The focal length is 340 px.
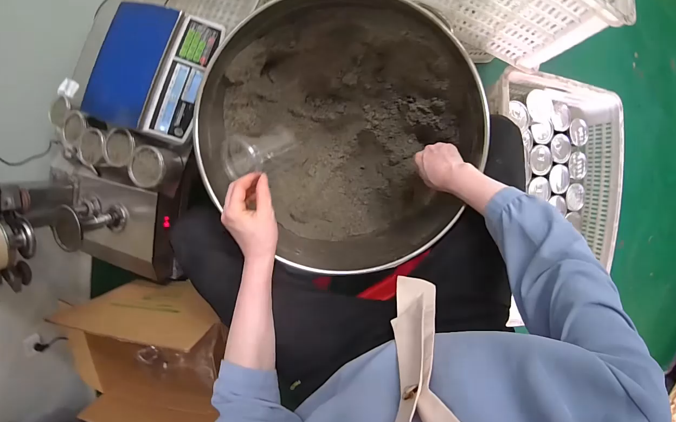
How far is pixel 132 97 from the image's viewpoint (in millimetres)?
552

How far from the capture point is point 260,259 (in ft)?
1.560

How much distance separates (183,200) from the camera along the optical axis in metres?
0.823

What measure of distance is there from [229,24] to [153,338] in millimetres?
688

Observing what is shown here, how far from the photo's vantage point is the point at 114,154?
60.6 cm

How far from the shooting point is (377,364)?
403 mm

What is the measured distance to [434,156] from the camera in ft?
1.888

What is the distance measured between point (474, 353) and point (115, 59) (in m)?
0.816

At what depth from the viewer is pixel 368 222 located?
87.6 cm

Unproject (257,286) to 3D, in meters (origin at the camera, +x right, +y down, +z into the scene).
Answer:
(-0.116, 0.111, 0.473)

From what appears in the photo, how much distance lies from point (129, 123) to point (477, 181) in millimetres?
655

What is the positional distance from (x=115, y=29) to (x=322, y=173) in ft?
2.022

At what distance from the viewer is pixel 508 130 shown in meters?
0.557

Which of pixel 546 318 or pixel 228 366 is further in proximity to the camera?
pixel 228 366

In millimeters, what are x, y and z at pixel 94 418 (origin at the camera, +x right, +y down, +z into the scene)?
(-649, 613, 616)

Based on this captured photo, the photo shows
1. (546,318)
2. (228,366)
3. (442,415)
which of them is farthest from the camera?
(228,366)

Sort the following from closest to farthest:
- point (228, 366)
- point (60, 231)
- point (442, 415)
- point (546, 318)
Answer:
point (442, 415) < point (546, 318) < point (228, 366) < point (60, 231)

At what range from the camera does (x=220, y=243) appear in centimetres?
51.8

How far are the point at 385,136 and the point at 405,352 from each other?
0.490 m

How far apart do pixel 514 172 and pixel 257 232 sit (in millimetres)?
448

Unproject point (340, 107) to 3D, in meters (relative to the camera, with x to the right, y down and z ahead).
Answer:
(0.007, -0.232, 0.733)
